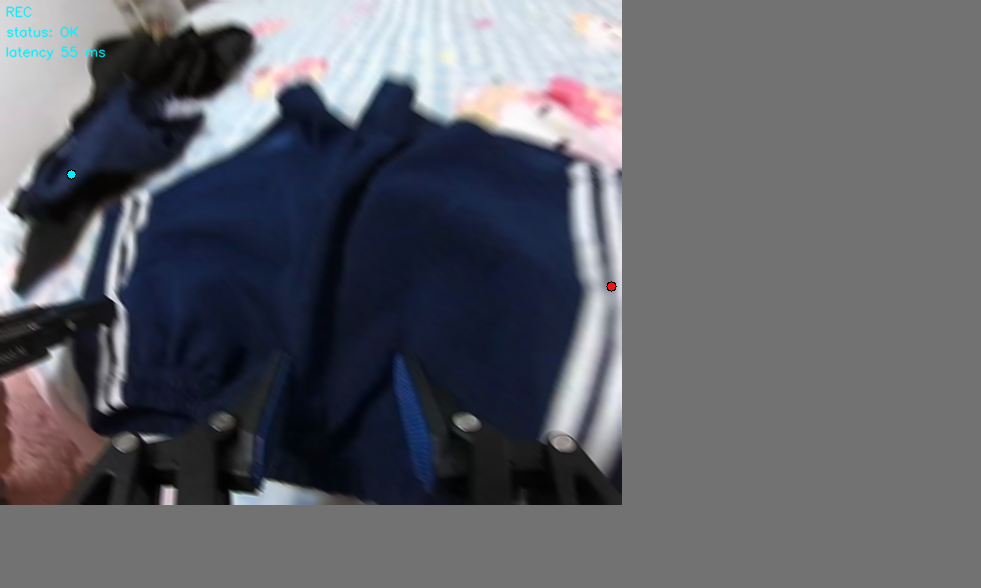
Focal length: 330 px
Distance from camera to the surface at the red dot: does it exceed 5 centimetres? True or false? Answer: True.
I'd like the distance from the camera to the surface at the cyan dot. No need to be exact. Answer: About 29 centimetres.
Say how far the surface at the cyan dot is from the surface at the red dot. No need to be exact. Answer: About 46 centimetres.
